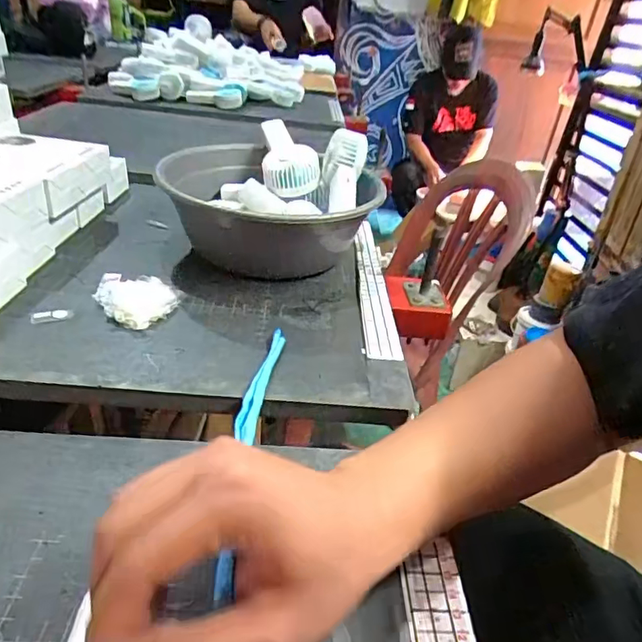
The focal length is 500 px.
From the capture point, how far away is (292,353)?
1.391ft

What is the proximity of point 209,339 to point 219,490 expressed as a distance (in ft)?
0.83

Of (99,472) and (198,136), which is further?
(198,136)

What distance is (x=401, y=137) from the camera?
2.64 metres

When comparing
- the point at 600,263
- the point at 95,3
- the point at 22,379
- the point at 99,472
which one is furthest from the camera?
the point at 95,3

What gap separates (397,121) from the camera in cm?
260.7

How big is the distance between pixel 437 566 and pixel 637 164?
1.24 metres

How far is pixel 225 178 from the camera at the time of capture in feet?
2.05

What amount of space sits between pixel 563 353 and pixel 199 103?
1.18 m

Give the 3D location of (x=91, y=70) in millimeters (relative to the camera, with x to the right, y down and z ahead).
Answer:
(-690, -752, 1512)

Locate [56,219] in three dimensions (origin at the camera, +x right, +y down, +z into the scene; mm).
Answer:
(-276, -106, 524)

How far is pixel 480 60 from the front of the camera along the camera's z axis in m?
2.30

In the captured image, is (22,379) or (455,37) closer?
(22,379)

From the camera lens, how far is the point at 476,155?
245.0 centimetres

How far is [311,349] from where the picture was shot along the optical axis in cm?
43.5

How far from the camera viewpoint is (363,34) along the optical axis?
258.1 centimetres

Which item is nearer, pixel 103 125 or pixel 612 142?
pixel 103 125

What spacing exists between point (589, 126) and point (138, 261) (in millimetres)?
1613

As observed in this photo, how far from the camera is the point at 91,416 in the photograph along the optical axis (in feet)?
1.23

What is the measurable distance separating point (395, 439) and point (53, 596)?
0.19m

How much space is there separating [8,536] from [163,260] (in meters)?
0.33

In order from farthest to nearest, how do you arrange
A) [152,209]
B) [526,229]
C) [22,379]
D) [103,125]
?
1. [103,125]
2. [526,229]
3. [152,209]
4. [22,379]

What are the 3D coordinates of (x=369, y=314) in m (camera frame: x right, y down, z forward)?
(0.048, -0.007, 0.503)
